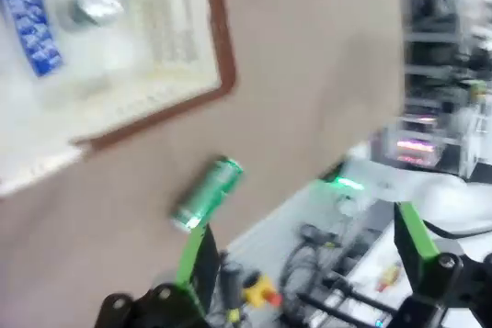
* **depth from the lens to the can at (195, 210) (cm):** 51.2
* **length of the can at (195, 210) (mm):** 147
